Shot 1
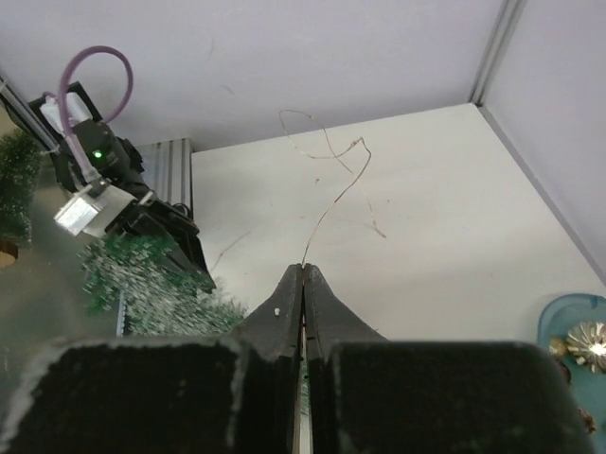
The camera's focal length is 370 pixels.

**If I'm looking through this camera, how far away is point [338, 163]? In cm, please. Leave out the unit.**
84.3

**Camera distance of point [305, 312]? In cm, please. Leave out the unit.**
9.5

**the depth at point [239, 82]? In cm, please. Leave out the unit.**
80.9

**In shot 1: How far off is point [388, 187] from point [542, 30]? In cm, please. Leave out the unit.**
41.5

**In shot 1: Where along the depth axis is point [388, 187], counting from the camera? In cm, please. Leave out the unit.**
79.6

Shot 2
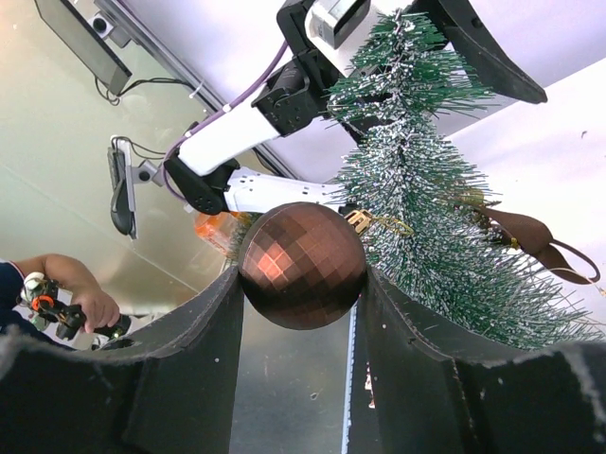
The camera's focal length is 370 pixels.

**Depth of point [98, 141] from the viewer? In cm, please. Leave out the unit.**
131.2

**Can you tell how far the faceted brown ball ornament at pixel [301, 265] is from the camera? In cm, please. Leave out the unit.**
12.7

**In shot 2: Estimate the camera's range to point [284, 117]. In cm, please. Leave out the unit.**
43.3

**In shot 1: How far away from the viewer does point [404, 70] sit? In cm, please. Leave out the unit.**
85.8

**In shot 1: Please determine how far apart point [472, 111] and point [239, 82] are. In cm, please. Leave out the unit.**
57.7

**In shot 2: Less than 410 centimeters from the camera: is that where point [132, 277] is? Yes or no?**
yes

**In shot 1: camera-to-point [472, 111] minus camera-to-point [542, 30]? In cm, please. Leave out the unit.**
22.0

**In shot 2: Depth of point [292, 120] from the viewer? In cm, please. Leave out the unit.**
43.3

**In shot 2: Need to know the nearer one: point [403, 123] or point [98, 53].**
point [403, 123]

